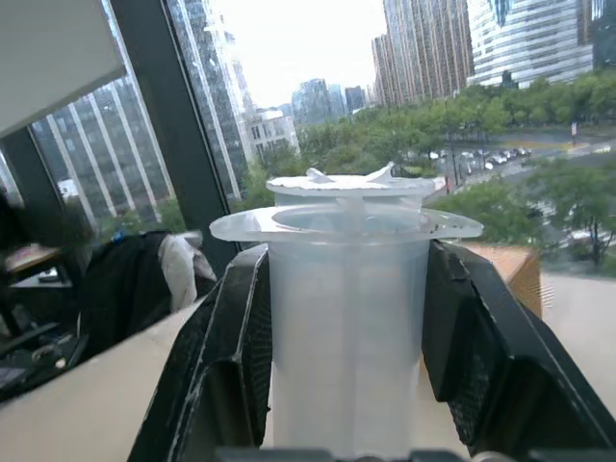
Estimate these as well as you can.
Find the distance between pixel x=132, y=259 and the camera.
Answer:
894 mm
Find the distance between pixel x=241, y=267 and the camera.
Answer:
81 mm
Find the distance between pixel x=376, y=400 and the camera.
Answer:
90 mm
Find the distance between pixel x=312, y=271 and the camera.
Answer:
81 mm
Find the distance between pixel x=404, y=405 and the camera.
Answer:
92 mm
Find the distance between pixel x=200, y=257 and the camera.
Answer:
898 mm
